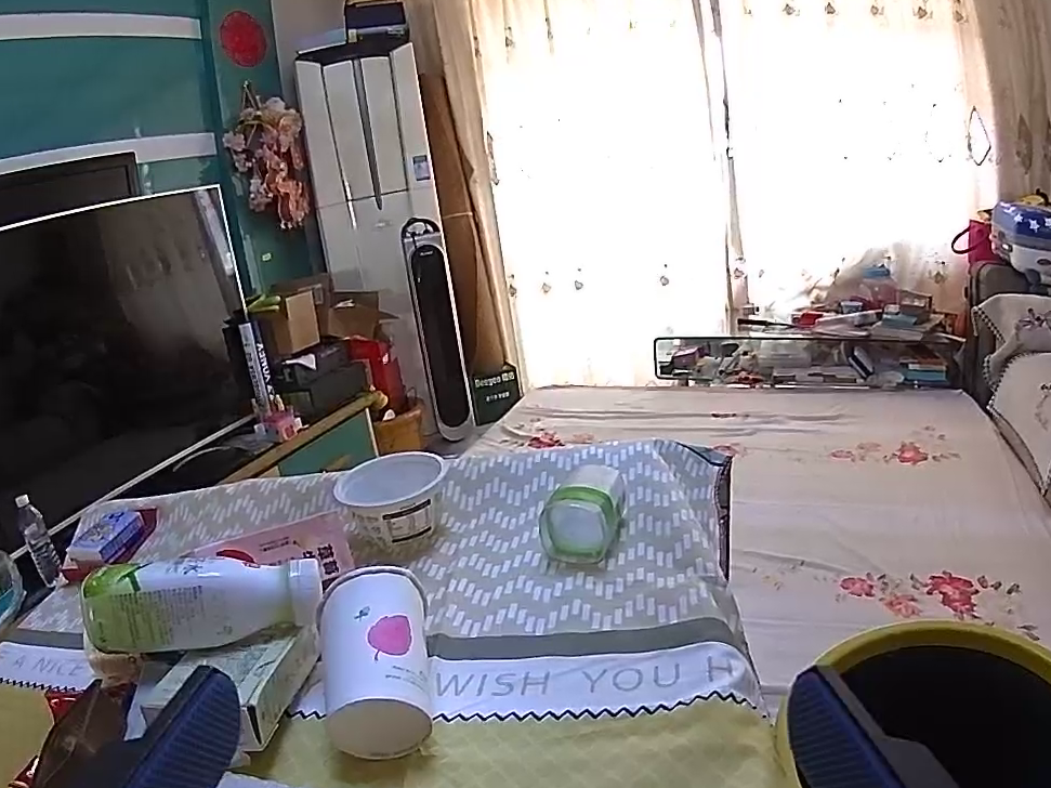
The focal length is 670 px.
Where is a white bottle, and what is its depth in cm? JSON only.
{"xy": [191, 603], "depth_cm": 35.6}
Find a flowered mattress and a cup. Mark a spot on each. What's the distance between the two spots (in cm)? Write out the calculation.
Flowered mattress: pixel (876, 506), depth ≈ 149.0 cm
Cup: pixel (370, 613), depth ≈ 34.4 cm
Gap in the image plane ≈ 98.5 cm
Depth gap = 149.0 − 34.4 = 114.6 cm
Total distance = √(gap in the image plane² + depth gap²) = √(98.5² + 114.6²) = 151.1 cm
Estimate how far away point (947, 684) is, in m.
0.390
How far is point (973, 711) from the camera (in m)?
0.378
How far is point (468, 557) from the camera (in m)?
0.512
